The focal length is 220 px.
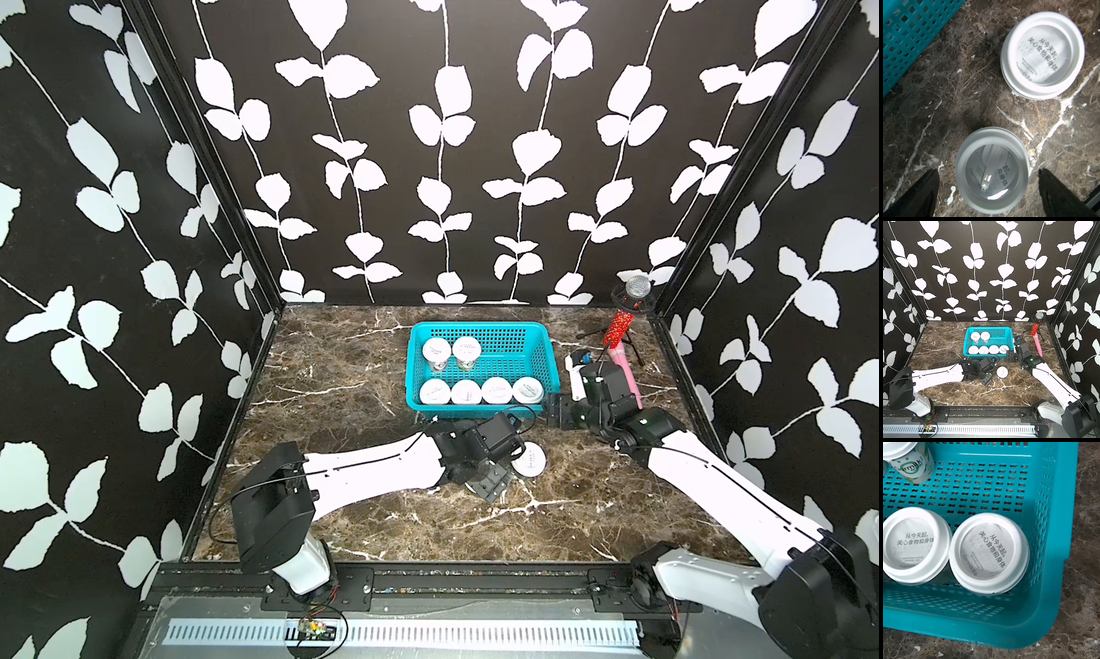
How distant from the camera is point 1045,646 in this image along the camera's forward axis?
23.8 cm

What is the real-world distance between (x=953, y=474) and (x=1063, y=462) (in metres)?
0.188

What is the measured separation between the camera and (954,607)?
19.8cm

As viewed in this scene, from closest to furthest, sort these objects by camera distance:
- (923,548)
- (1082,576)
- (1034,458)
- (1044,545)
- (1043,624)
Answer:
(1043,624), (1044,545), (923,548), (1082,576), (1034,458)

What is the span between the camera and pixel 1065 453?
0.605 ft

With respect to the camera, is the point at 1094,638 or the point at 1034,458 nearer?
the point at 1094,638

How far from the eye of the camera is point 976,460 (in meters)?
0.330

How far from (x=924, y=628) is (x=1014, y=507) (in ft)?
0.606

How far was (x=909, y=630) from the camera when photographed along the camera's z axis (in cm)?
16.6

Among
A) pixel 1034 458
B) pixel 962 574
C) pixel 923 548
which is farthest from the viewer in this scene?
pixel 1034 458

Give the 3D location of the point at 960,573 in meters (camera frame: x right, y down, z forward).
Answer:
(-0.026, 0.019, 0.196)

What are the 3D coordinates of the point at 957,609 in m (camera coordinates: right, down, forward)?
(-0.029, 0.047, 0.194)

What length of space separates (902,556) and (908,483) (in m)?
0.157

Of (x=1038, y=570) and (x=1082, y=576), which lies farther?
(x=1082, y=576)

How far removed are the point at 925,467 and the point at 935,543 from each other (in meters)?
0.153

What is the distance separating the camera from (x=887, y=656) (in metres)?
0.269

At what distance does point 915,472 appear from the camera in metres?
0.311

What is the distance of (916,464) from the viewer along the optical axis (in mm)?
302

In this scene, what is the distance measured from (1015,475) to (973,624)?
215mm

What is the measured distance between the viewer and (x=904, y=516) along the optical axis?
8.91 inches

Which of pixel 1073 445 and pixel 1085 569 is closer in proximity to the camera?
pixel 1073 445

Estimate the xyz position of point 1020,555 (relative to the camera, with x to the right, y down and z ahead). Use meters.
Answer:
(0.025, 0.004, 0.190)

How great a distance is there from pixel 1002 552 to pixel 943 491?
162mm
